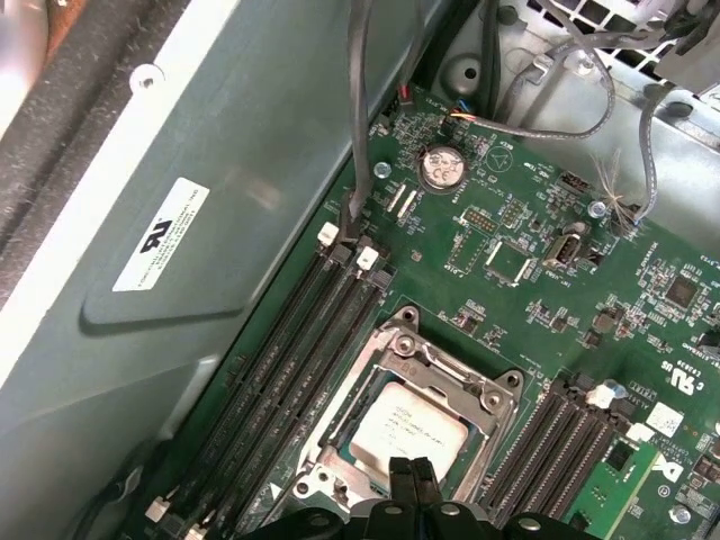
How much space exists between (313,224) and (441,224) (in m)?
0.061

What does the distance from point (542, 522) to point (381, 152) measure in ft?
0.538

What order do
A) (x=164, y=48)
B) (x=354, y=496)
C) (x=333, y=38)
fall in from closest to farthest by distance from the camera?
(x=164, y=48), (x=333, y=38), (x=354, y=496)

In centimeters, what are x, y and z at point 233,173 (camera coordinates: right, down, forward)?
(-3.4, -2.7, 12.0)

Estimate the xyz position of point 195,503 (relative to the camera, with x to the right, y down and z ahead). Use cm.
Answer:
(-7.7, 10.6, 20.4)

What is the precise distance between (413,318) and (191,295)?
0.103 m

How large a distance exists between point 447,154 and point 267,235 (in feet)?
0.297

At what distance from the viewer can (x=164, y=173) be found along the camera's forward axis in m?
0.091

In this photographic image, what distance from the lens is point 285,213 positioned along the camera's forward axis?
182mm

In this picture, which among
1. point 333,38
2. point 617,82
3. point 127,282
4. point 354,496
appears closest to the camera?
point 127,282

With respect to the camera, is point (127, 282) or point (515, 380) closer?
point (127, 282)

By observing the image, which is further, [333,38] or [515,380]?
[515,380]

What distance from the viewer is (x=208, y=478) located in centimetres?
20.8

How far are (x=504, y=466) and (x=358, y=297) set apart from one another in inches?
3.98

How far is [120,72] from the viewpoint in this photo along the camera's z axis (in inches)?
2.48

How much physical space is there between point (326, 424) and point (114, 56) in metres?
0.176

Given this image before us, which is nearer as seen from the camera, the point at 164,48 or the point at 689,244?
the point at 164,48

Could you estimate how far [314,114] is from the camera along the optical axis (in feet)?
0.483

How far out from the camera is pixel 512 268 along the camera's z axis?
8.12 inches

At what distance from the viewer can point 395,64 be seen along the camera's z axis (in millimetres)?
201

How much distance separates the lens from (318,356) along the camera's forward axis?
0.207 metres

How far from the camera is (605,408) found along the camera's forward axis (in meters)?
0.190

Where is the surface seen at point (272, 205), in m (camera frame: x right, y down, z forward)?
(-0.032, -0.026, 0.163)
